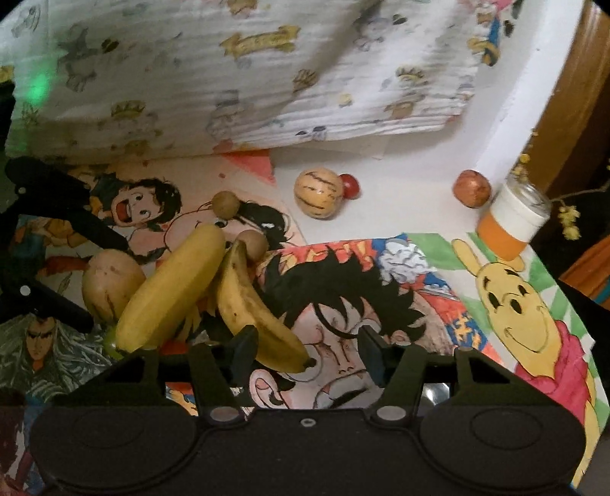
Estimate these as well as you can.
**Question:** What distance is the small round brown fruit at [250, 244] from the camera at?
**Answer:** around 23.4 cm

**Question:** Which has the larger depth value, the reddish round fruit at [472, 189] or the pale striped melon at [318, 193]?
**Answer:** the reddish round fruit

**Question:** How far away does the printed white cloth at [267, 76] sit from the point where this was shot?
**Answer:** around 23.7 cm

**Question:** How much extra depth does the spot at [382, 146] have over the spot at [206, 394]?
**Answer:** around 32.3 cm

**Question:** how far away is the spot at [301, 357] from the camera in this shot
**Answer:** around 17.9 cm

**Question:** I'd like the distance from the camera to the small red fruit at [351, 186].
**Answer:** around 33.4 cm

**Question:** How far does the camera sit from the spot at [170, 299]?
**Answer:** around 15.1 cm

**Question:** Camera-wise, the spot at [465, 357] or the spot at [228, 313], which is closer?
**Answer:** the spot at [465, 357]

